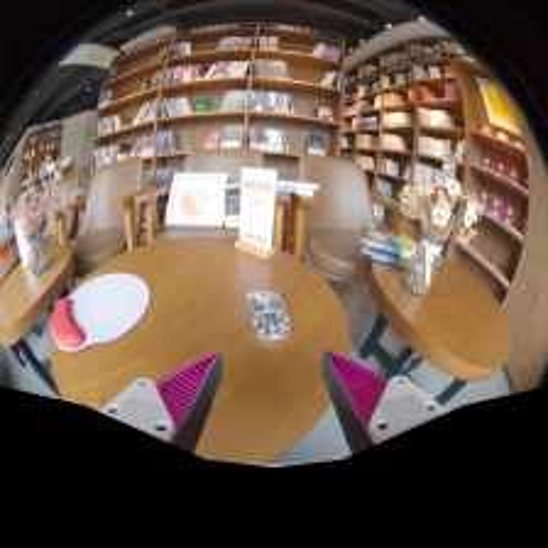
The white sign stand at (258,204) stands 20 cm high.
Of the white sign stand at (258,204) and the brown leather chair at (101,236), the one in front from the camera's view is the white sign stand.
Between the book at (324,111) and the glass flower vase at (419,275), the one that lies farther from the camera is the book.
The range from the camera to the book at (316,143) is 182 cm.
